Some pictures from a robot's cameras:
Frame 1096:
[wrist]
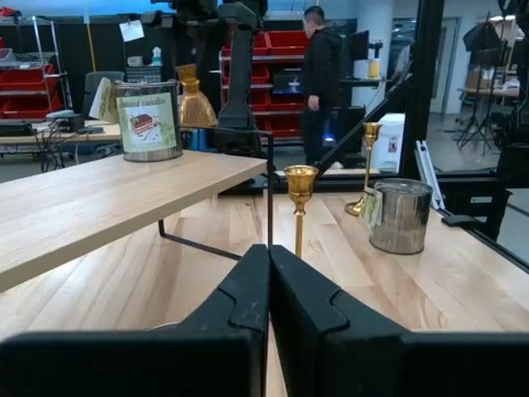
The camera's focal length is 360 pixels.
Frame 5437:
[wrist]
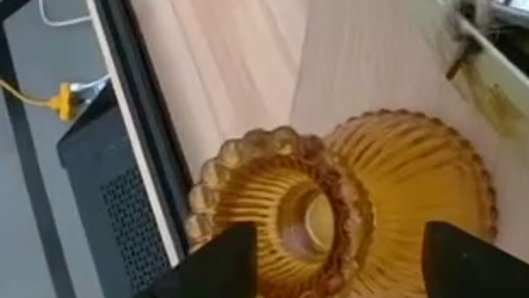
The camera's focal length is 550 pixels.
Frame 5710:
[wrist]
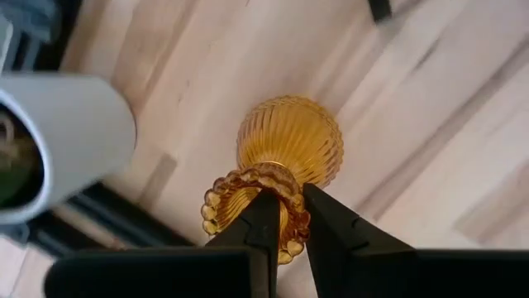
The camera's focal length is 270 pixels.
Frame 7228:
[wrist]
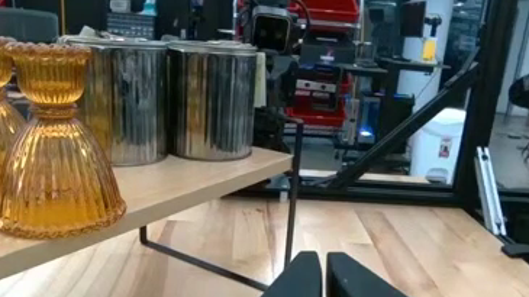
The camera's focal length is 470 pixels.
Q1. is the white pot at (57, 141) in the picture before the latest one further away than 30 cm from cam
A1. no

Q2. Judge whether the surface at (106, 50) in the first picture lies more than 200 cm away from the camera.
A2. yes

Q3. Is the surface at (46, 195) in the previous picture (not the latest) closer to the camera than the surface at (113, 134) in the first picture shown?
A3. yes

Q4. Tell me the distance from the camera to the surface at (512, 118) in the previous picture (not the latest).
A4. 16 cm

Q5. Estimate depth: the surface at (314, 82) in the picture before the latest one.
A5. 17 cm

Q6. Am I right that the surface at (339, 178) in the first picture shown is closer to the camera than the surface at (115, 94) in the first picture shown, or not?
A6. no

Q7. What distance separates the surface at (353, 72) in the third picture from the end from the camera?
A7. 19 cm

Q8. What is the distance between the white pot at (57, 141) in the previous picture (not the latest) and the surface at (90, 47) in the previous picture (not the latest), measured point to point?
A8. 9 cm

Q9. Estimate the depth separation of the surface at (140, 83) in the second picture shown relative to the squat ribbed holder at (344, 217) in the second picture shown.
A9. 30 cm

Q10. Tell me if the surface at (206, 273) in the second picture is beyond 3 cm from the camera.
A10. yes

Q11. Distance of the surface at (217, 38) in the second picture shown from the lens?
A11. 40 cm

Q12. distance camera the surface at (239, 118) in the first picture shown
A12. 70 cm

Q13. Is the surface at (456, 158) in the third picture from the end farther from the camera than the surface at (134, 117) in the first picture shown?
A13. no

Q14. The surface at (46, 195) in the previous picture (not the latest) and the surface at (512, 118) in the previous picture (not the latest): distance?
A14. 26 cm

